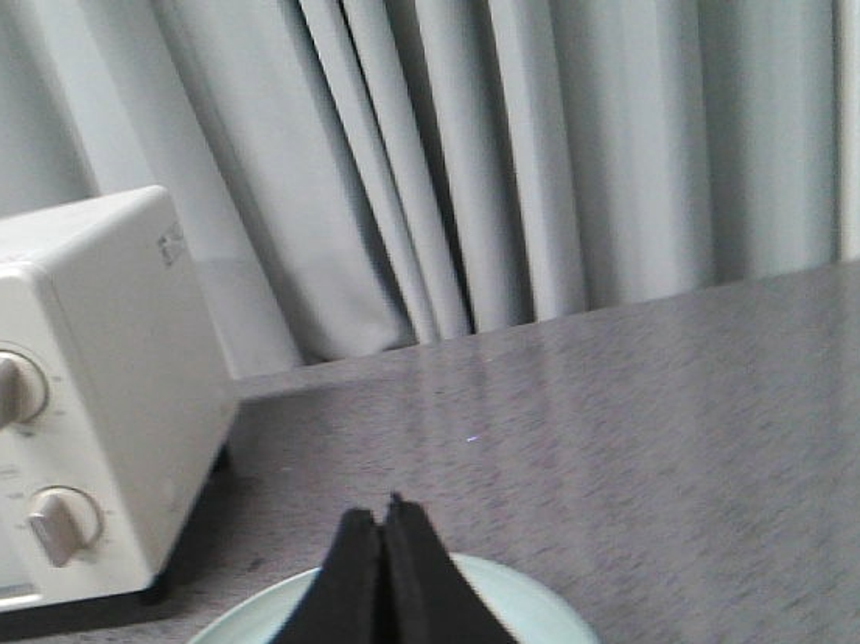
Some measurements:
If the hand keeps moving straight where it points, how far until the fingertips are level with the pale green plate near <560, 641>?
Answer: I'd say 15.1 cm.
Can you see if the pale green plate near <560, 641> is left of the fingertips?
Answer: no
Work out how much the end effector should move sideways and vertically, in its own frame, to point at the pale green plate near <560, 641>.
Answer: It's 7.1 cm to the right and 14.6 cm down in the gripper's frame.
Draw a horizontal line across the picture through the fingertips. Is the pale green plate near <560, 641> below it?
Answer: Yes.
